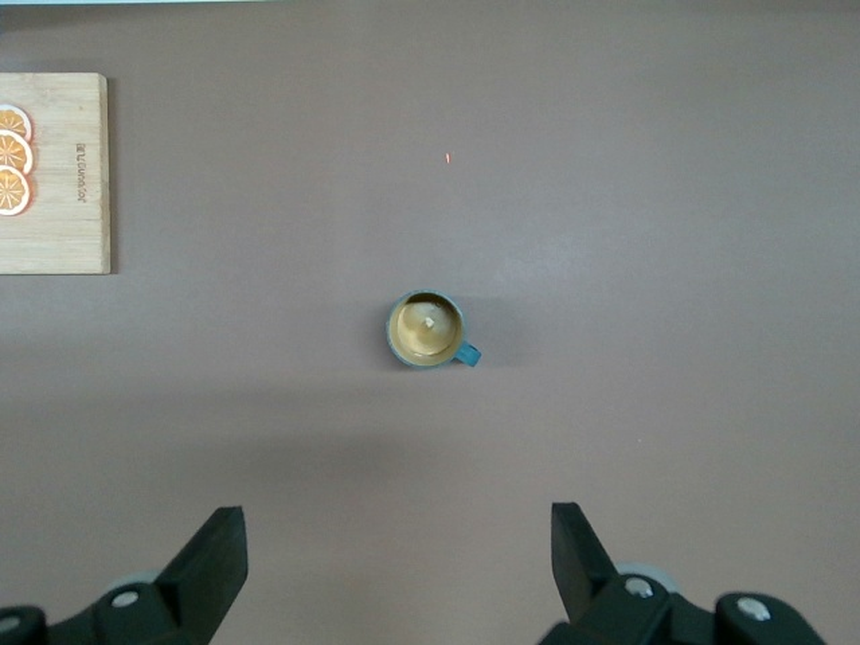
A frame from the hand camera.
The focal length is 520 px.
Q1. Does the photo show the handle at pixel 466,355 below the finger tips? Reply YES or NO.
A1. NO

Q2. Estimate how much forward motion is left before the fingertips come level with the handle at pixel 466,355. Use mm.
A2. 442 mm

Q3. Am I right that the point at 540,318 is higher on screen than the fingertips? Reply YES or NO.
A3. YES

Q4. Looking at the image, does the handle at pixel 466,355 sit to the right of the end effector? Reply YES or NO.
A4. YES

